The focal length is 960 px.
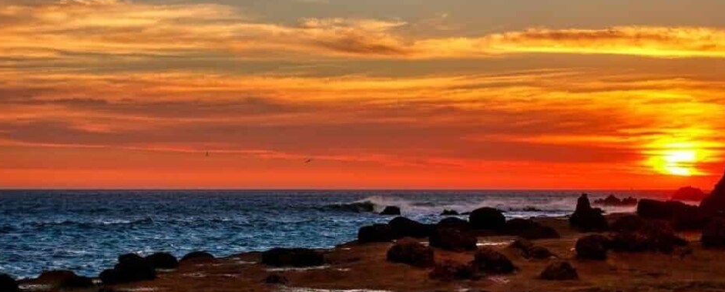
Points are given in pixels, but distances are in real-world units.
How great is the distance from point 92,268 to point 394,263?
19.0 meters

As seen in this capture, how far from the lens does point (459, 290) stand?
2888 cm

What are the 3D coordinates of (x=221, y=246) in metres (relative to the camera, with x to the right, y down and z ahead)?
(-9.36, 6.65, 63.80)

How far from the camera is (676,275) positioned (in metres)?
32.1

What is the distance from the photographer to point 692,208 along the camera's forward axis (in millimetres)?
53262

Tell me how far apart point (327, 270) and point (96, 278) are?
29.8ft

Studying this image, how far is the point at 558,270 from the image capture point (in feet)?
102

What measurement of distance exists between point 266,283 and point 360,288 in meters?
3.47

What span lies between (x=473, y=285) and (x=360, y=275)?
4755mm

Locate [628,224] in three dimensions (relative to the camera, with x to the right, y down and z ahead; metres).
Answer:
(13.16, 3.89, 47.50)

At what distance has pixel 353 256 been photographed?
1522 inches

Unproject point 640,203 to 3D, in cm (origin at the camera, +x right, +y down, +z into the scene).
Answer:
(1750, 359, 6036)

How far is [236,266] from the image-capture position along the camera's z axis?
37384 millimetres

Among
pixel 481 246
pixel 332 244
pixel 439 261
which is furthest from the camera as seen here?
pixel 332 244

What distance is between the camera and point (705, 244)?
3971 cm

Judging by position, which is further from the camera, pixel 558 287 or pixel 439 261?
pixel 439 261

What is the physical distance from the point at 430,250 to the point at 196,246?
32.5 meters

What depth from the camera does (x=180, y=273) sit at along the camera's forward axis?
117 feet

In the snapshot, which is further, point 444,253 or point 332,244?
point 332,244

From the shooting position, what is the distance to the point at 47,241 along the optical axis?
69013mm

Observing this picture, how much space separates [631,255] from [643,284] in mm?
7639

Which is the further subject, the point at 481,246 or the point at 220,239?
the point at 220,239

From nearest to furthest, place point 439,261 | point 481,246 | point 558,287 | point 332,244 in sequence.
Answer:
point 558,287, point 439,261, point 481,246, point 332,244
